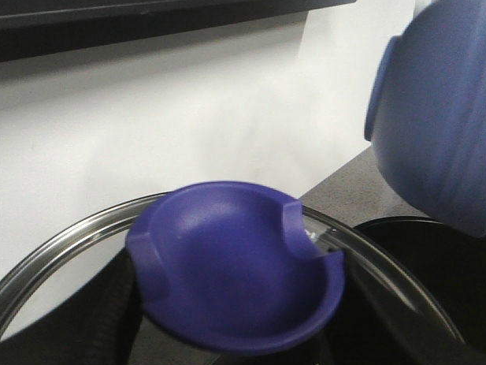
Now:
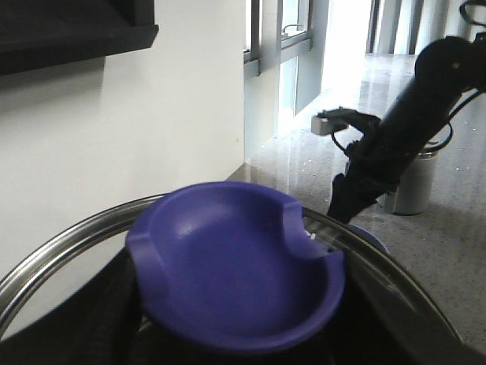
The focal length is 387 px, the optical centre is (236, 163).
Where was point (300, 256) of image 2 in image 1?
on the gripper
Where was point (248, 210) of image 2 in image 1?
moved
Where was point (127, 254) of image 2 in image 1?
on the gripper
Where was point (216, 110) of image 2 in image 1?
hidden
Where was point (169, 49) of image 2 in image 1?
[355, 8]
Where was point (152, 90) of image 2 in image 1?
[335, 46]
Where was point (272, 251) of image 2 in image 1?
moved
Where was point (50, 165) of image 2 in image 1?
[259, 102]
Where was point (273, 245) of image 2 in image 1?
moved
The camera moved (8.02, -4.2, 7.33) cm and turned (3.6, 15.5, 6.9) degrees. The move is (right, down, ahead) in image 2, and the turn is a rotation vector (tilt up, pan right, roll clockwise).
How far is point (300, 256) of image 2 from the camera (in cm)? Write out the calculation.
In image 1: it moves with the camera, so can't triangulate
Estimated depth ≈ 10.5 cm
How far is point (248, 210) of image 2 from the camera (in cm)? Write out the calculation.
In image 1: it moved, so can't triangulate
Estimated depth ≈ 11.9 cm
